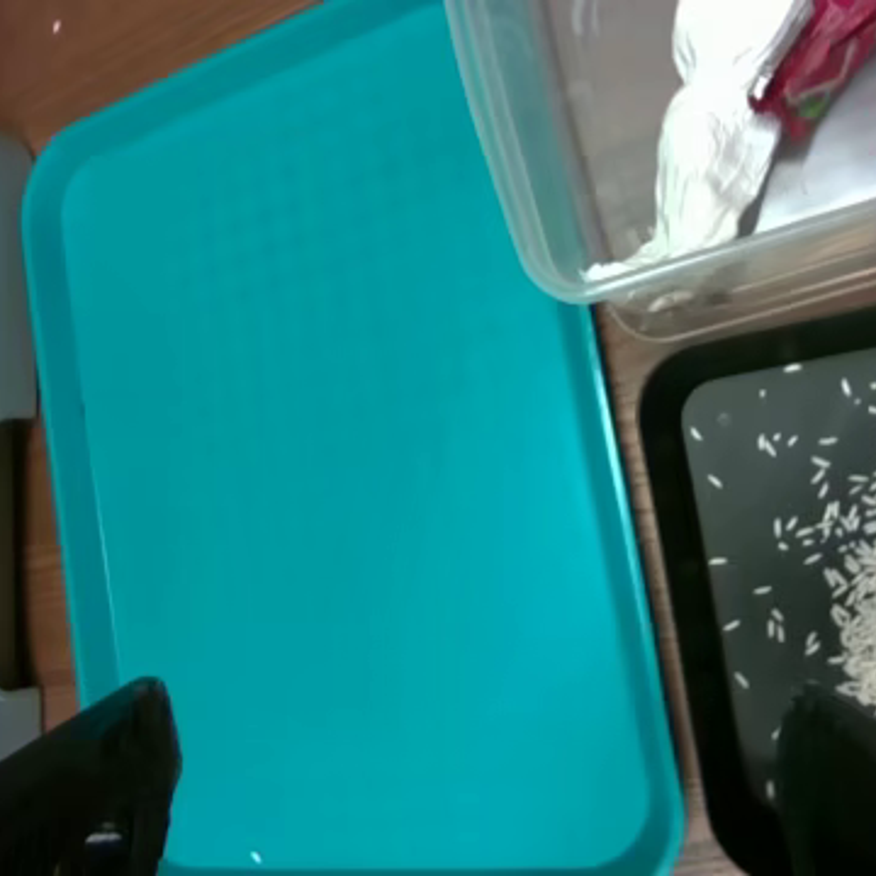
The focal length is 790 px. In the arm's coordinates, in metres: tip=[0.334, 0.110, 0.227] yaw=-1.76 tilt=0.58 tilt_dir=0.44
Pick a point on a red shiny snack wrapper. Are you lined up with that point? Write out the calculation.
Red shiny snack wrapper: at (833, 59)
Spot straight below the gripper: (685, 539)
Gap right in the image ~ 0.053 m
Gap up in the image ~ 0.169 m
Image right, in the arm's axes = (cos(yaw), sin(yaw)) = (cos(-1.76), sin(-1.76)) = (-0.188, -0.982)
Image up, in the arm's axes = (-sin(yaw), cos(yaw)) = (0.982, -0.188)
Move = gap right * image right + gap up * image up = 0.053 * (-0.188, -0.982) + 0.169 * (0.982, -0.188) = (0.156, -0.084) m
Target = tip + move = (0.334, 0.110) + (0.156, -0.084) = (0.490, 0.026) m
Length of the move = sqrt(0.156**2 + (-0.084)**2) = 0.177 m
Lined up (within 0.02 m)? 0.177 >= 0.02, so no
